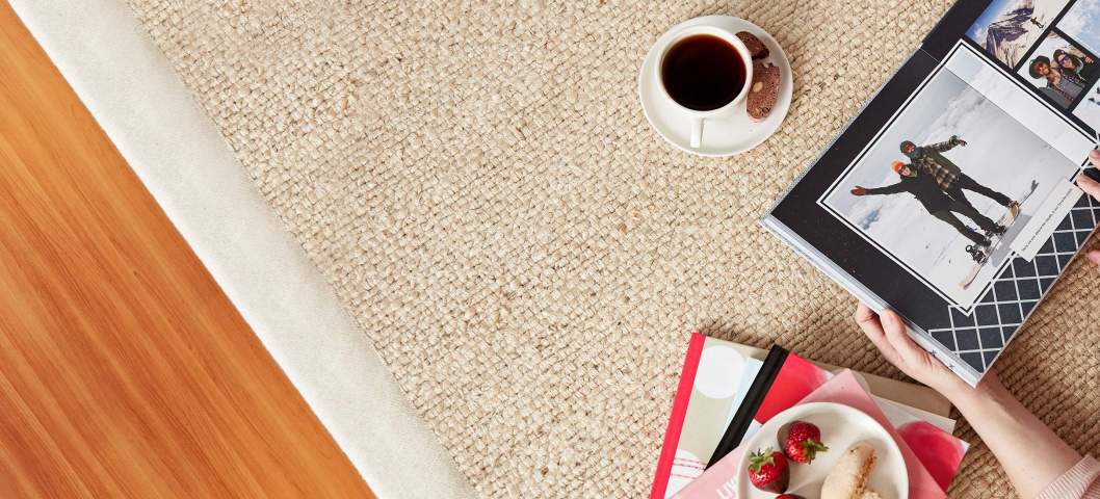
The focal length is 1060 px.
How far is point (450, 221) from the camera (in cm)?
103.4
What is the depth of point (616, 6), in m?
1.040
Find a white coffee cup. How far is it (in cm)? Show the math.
Location: (713, 112)
Edge pixels: (700, 147), (707, 25)
Size in the image = sqrt((707 - 700)^2 + (147 - 25)^2) = 122 px
True size ≈ 11.0 cm
Distance = focal length * true size / size in the image = 1060 * 11.0 / 122 = 95.6 cm
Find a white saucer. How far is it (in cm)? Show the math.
Location: (715, 129)
Edge pixels: (643, 109), (793, 85)
Size in the image = sqrt((793 - 643)^2 + (109 - 85)^2) = 152 px
True size ≈ 14.5 cm
Distance = focal length * true size / size in the image = 1060 * 14.5 / 152 = 101.1 cm
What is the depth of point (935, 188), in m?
0.993
